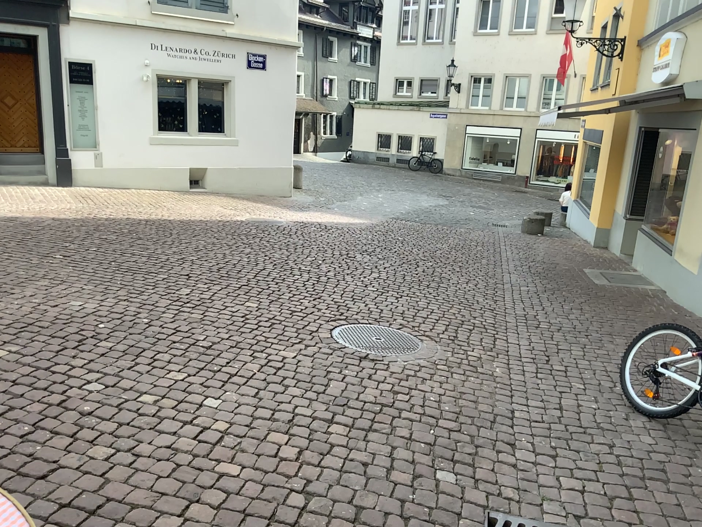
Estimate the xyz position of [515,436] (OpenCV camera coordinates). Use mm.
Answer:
(939, 951, 3221)

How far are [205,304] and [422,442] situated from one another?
2427 mm

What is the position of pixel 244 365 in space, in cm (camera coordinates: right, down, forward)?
(-64, 64, 368)

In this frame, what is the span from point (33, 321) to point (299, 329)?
184 centimetres

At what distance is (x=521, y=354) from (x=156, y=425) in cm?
292

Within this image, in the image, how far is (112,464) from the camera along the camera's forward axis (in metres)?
2.48

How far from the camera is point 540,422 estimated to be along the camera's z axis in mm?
3424

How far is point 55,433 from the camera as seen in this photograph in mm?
2650

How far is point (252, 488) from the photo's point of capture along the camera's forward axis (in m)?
2.43

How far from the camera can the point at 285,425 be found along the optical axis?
9.78 ft

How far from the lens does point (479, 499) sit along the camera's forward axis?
2.57 meters

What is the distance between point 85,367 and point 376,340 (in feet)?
6.67

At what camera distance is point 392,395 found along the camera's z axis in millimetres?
3521

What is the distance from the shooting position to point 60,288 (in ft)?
15.6

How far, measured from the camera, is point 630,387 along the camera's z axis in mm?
3752

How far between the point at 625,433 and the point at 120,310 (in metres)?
3.52

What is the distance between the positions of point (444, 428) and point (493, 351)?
1555 millimetres

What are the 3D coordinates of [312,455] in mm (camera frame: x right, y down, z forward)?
(-153, 896, 2732)
